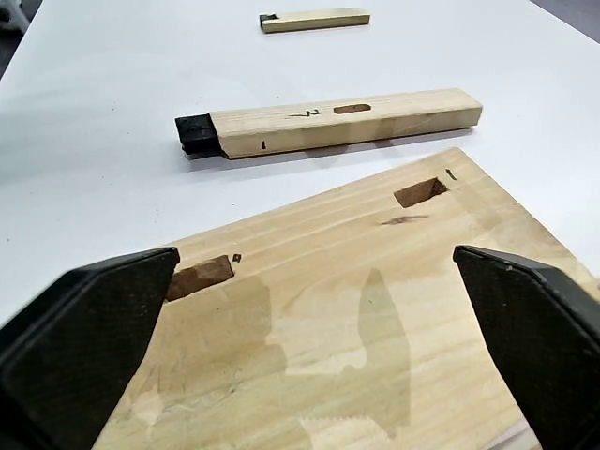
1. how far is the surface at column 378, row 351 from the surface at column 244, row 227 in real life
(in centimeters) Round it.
about 10 cm
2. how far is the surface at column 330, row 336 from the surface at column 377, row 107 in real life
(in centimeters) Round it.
about 19 cm
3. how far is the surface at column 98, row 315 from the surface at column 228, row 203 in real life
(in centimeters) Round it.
about 15 cm
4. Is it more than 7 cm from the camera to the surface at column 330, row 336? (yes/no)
yes
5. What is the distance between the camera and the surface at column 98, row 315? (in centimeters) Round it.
about 6 cm
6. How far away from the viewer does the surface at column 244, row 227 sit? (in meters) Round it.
about 0.16 m
